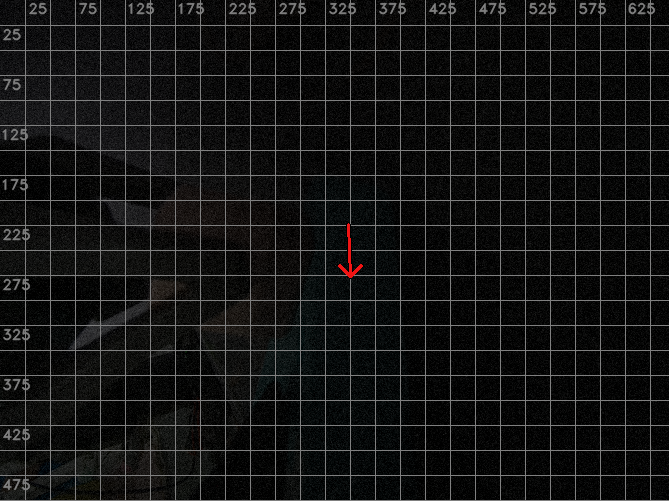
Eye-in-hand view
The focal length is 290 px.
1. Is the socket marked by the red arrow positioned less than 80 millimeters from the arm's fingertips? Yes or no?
Yes.
